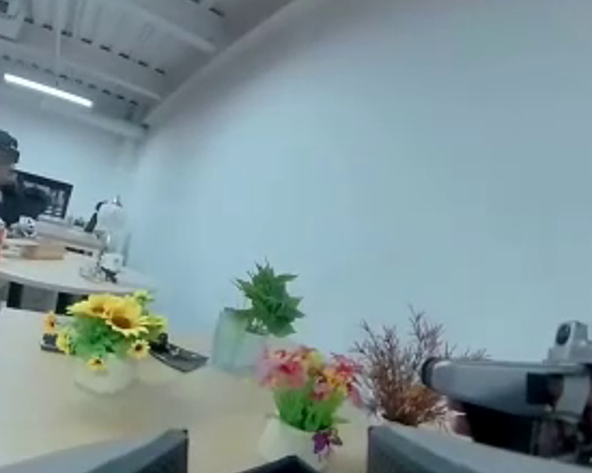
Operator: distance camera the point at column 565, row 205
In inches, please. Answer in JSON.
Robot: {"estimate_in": 30.4}
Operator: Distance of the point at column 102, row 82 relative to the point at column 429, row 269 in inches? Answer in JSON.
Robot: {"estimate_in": 210.5}
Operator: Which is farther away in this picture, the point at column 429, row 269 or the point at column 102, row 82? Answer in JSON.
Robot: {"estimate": "point at column 102, row 82"}
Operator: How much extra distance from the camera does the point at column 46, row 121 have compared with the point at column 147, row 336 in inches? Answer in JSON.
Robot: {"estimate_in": 140.6}
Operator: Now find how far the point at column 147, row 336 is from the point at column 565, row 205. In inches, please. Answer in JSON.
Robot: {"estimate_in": 42.3}
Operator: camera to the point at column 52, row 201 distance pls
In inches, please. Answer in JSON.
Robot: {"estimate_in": 170.5}
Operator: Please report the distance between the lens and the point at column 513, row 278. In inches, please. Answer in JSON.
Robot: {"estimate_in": 33.3}
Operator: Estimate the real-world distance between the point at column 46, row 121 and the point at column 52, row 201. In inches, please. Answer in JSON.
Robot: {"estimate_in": 48.4}
